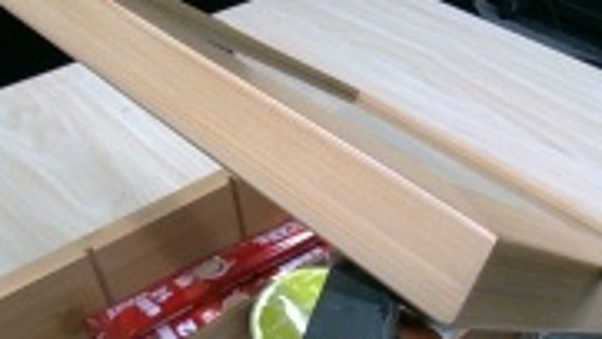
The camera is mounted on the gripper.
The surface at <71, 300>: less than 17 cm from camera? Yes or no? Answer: No.
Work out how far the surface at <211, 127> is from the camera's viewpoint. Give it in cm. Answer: 10.4 cm.
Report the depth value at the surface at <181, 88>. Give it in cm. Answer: 10.9 cm.
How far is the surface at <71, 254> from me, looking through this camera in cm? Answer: 31.7 cm.
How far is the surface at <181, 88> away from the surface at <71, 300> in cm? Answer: 23.6 cm.
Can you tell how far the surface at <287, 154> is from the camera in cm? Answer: 9.4 cm.
